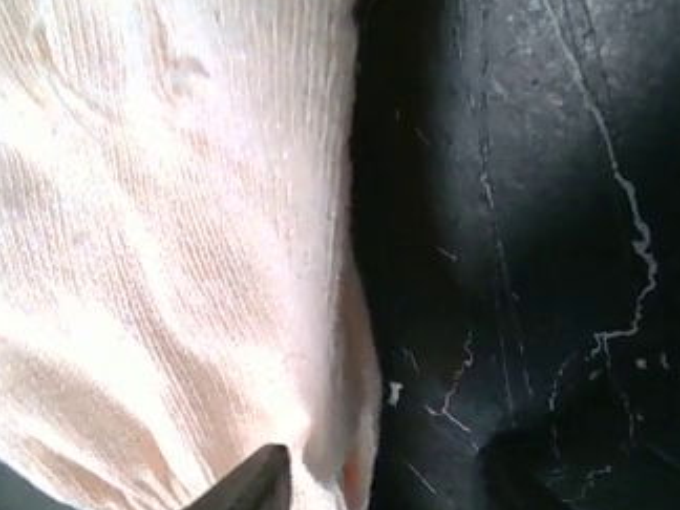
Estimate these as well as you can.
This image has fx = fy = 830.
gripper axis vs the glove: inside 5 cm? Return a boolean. False
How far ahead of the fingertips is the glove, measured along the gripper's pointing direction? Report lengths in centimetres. Approx. 2.8 cm.
